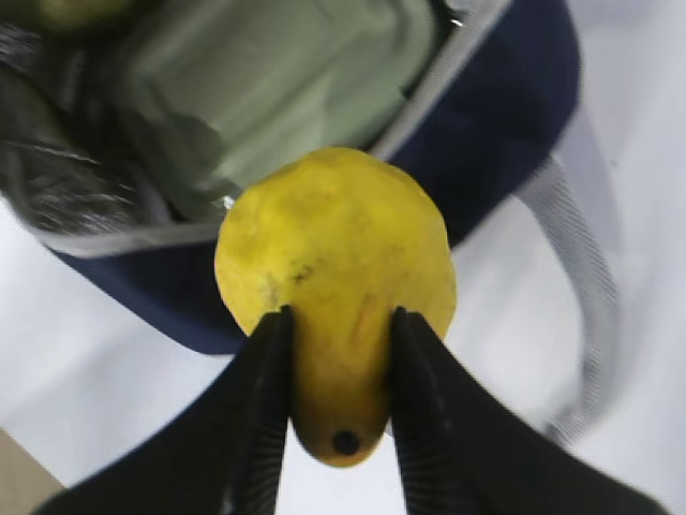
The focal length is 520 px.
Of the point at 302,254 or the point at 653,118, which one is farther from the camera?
the point at 653,118

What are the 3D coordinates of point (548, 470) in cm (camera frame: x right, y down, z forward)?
(2.4, 2.8, 6.4)

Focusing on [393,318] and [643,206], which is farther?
[643,206]

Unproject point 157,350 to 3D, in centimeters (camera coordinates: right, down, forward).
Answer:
(-12.0, 7.1, 33.5)

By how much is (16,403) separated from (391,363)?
1.227ft

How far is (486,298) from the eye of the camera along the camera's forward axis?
0.863ft

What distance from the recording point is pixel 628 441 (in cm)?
24.3

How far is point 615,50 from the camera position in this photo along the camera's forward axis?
24.4cm

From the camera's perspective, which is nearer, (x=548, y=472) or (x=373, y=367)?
(x=548, y=472)

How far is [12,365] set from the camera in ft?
1.243

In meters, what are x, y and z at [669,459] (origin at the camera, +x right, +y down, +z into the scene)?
(0.145, 0.100, 0.238)

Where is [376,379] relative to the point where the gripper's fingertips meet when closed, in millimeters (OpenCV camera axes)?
(8, 4, -11)

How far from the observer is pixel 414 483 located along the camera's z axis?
0.094 metres

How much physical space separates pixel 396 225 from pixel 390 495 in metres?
0.209

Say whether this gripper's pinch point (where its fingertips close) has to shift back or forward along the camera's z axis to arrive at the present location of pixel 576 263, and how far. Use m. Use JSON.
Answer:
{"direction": "forward", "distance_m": 0.129}

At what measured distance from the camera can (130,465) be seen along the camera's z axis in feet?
0.217

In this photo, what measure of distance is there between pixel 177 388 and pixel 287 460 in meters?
0.083

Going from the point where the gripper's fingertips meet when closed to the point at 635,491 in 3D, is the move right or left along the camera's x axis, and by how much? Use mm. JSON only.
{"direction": "right", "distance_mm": 33}

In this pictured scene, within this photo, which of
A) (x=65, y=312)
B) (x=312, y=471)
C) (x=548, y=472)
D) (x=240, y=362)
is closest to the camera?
(x=548, y=472)

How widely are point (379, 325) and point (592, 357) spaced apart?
0.176 metres

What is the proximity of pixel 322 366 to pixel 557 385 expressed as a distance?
0.607ft

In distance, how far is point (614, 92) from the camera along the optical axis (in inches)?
9.61

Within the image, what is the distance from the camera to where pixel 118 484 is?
61 mm

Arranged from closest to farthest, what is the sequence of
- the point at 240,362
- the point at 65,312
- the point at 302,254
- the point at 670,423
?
the point at 240,362 < the point at 302,254 < the point at 670,423 < the point at 65,312

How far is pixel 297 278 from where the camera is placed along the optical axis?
118mm

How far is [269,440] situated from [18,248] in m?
0.363

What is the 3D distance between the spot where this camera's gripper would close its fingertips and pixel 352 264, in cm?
2.0
